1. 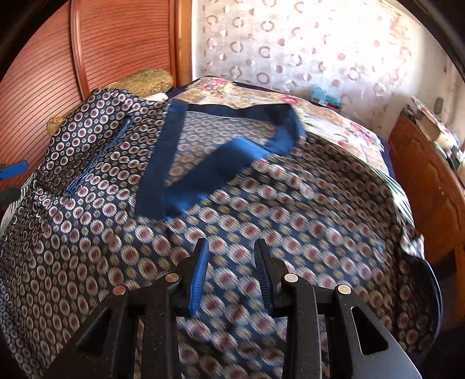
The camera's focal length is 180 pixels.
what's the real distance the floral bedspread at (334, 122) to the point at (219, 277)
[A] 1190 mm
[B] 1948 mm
A
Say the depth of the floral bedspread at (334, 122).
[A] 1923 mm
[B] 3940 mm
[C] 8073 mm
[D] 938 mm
D
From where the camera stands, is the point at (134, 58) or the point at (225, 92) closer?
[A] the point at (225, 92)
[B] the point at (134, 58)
B
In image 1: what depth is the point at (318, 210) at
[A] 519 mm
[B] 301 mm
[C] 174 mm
C
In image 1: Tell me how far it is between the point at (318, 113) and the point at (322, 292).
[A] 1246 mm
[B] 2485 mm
A
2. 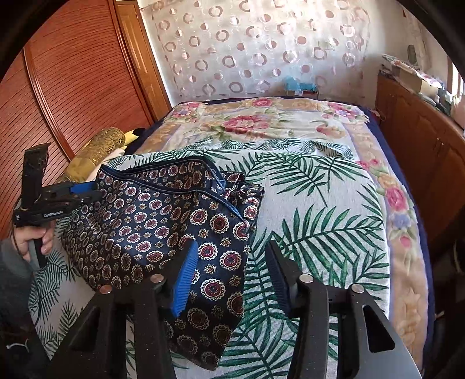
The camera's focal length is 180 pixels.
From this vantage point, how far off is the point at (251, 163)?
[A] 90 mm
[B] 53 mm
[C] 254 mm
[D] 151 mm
C
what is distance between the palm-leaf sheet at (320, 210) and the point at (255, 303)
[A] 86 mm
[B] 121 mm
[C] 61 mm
B
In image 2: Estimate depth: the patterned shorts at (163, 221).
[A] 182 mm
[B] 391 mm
A
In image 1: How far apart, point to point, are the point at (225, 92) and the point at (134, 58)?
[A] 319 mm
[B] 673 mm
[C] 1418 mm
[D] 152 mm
B
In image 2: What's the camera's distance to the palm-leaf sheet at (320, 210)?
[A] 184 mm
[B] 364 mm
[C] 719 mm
A
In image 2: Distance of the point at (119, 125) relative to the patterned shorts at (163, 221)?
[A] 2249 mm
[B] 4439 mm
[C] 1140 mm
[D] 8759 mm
C
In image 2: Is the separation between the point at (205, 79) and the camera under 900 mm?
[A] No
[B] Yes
A
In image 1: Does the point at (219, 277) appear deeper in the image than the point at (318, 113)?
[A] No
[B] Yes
A
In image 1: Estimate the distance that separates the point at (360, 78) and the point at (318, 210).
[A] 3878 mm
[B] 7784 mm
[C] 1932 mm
C
